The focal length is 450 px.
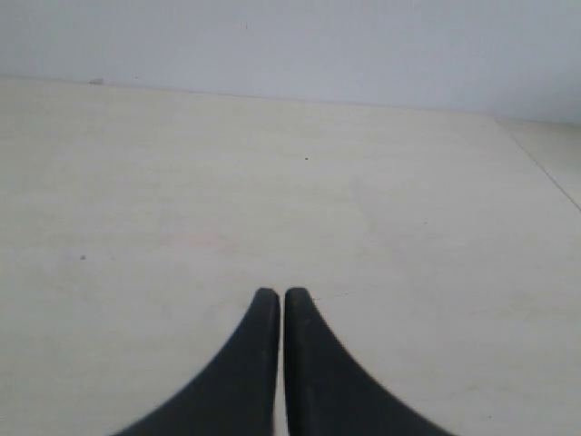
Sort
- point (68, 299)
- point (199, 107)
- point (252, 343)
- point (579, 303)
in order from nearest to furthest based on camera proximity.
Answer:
point (252, 343)
point (68, 299)
point (579, 303)
point (199, 107)

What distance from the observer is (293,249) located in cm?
39.7

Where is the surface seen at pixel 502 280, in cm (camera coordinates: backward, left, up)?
(-39.1, -18.5, -7.4)

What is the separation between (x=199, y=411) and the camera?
6.4 centimetres

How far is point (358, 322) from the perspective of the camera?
33.6 cm

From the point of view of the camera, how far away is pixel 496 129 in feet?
2.176

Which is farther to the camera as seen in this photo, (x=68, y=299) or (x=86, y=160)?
(x=86, y=160)

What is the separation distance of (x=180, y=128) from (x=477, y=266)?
0.377 metres

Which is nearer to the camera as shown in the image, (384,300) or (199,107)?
(384,300)

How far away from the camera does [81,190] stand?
43.6cm

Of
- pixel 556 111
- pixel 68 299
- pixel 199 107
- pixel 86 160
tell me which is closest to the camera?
pixel 68 299

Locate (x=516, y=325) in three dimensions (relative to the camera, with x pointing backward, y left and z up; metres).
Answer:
(-0.349, -0.175, -0.101)

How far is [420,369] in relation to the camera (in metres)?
0.308

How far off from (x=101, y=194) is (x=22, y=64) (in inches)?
12.70

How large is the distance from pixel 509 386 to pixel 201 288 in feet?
0.746

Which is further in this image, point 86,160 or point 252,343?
point 86,160

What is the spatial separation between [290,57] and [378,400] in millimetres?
607

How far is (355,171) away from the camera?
0.522 metres

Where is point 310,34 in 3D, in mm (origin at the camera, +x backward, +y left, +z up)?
(-614, -28, 219)

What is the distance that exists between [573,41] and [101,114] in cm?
64.9

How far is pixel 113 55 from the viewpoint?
622 millimetres

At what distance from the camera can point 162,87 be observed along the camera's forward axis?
655 millimetres

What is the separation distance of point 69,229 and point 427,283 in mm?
309
